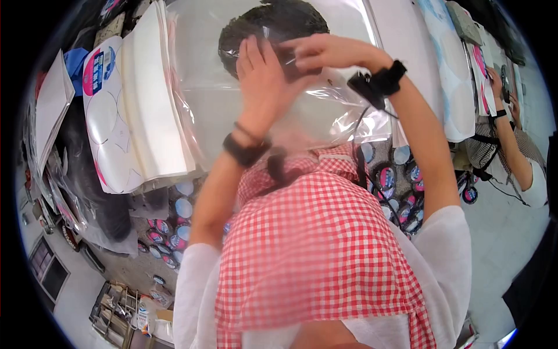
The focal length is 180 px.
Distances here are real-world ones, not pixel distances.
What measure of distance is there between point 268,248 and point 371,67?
0.252 metres

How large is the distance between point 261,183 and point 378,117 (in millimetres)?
283

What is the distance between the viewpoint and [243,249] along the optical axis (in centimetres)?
18.1

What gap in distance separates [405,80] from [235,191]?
0.300 meters

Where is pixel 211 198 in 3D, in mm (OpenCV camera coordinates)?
(-118, 34, 260)

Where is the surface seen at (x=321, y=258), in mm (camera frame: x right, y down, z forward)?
(32, 76, 154)

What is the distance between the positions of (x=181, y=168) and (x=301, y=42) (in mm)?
367

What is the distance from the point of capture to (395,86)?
18.3 cm

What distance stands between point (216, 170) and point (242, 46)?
21.0 cm

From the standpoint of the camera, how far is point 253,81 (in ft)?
0.808

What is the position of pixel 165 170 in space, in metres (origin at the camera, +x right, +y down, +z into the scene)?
(-0.302, -0.017, 0.368)

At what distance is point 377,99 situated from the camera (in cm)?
23.5

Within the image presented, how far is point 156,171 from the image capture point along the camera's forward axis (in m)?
0.365

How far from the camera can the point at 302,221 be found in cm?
18.9

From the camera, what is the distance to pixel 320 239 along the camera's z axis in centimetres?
16.4

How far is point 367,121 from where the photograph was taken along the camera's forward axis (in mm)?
342

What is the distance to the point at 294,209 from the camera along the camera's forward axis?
0.659 ft
